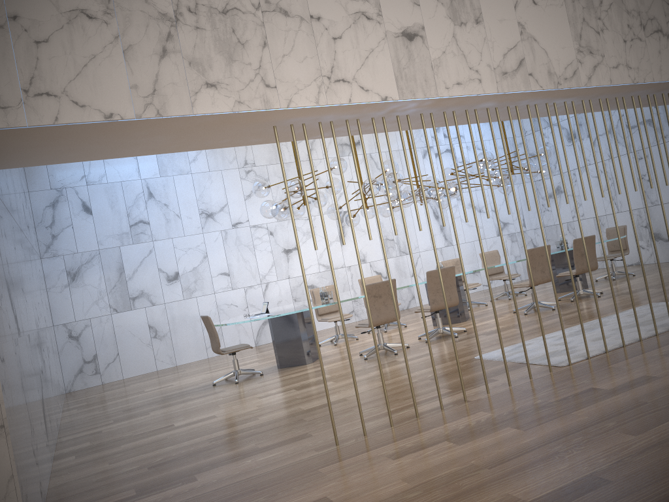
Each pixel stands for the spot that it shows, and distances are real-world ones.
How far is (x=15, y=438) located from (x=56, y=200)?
8315mm

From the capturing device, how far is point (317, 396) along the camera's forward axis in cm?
615

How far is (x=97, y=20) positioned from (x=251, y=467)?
3.22 meters

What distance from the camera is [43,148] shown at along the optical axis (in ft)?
13.1

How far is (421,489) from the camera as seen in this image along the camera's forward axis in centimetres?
324

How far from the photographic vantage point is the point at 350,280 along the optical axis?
13.1 m

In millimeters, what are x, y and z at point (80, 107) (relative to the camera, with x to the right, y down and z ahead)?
(-1579, -892, 3604)

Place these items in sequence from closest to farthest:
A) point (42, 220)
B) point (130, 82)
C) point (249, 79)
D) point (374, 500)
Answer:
point (374, 500) < point (130, 82) < point (249, 79) < point (42, 220)

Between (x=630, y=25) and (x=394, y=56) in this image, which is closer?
(x=394, y=56)

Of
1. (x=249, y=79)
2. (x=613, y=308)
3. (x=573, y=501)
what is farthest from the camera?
(x=613, y=308)

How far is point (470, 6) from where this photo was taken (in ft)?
16.2

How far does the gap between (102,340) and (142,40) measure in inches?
327

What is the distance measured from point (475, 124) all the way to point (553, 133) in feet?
32.1

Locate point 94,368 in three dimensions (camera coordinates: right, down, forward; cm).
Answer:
(-446, 218, 1077)

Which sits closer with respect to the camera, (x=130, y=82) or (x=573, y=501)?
(x=573, y=501)

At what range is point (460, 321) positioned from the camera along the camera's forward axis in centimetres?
954

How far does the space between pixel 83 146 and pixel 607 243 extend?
419 inches

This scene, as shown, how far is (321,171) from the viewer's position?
13.0 meters

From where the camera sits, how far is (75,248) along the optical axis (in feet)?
35.6

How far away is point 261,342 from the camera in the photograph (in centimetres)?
1209

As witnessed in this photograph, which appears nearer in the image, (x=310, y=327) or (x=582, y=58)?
(x=582, y=58)

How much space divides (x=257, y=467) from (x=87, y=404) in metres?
5.61

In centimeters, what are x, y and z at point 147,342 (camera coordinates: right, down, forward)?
(-362, 176, 1119)
